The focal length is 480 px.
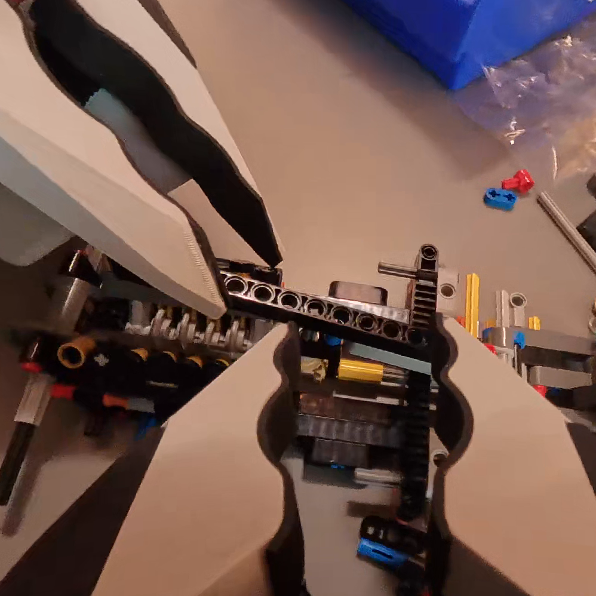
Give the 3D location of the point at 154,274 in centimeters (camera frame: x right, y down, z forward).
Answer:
(-3.5, -0.4, 13.4)

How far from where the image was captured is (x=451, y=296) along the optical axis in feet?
0.59

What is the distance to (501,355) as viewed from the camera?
0.560 ft

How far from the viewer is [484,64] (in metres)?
0.27

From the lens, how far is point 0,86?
0.12m

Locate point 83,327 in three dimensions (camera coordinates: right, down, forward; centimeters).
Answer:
(-6.3, 1.2, 15.9)

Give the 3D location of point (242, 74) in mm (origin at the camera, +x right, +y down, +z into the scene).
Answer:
(-24, -109, 273)

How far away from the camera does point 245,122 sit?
0.833 feet

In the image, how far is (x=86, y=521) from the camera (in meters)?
0.07

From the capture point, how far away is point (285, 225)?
0.723ft

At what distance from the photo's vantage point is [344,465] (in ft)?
0.50

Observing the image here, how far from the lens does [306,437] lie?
0.525 ft
